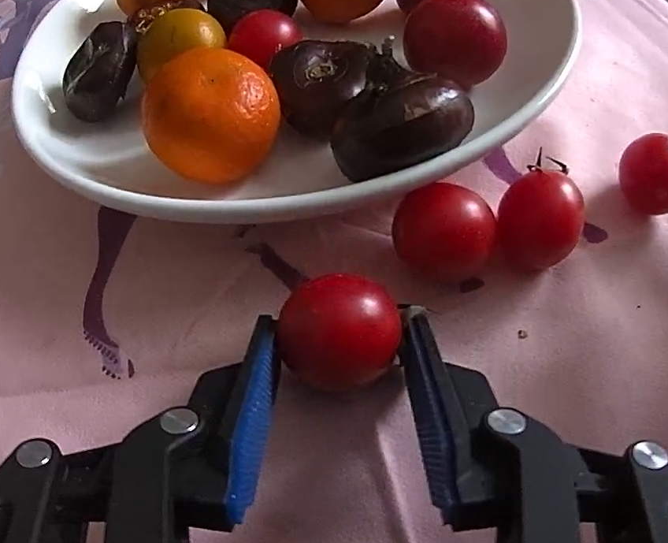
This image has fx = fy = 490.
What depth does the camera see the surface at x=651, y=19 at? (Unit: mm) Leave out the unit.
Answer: 210
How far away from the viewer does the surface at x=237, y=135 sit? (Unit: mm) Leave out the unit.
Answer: 138
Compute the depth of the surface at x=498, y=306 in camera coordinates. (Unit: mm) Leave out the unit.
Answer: 138
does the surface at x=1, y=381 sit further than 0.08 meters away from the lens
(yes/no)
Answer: yes
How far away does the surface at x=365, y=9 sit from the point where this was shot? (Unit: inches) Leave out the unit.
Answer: 7.5
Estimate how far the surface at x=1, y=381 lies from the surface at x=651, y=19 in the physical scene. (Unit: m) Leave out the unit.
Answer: 0.359
